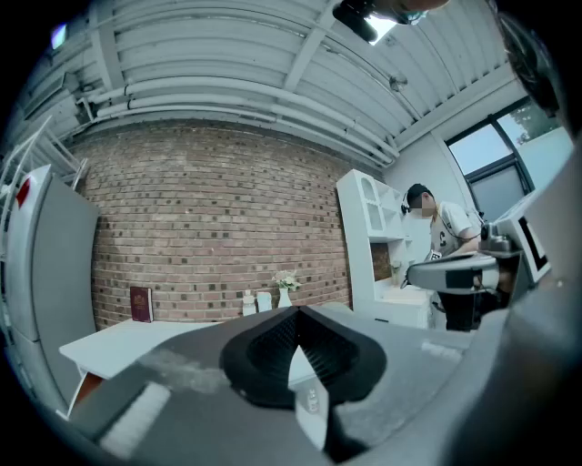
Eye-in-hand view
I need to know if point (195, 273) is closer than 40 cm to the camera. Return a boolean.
false
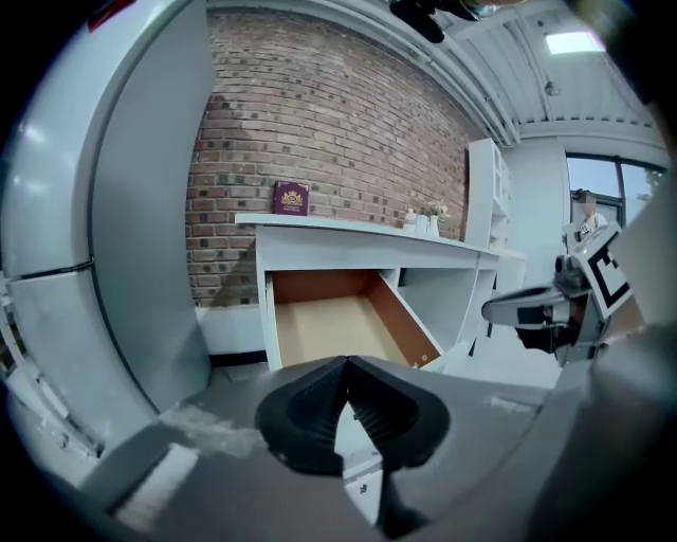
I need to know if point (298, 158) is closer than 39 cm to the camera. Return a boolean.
false
